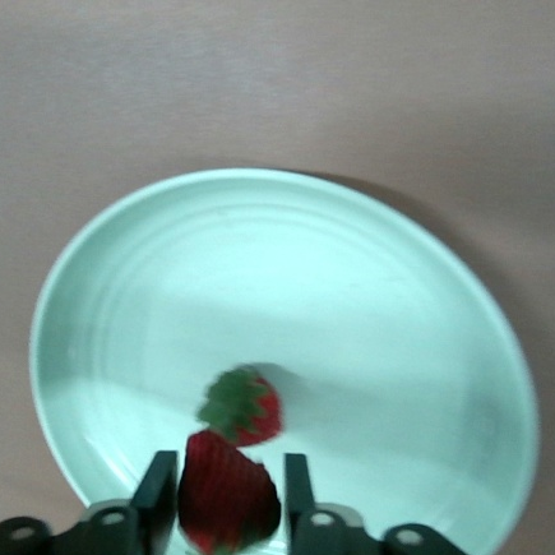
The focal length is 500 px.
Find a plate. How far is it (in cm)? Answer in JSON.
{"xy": [359, 294], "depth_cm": 18.1}
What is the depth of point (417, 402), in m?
0.189
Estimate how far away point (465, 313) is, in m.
0.162
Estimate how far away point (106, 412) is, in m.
0.230
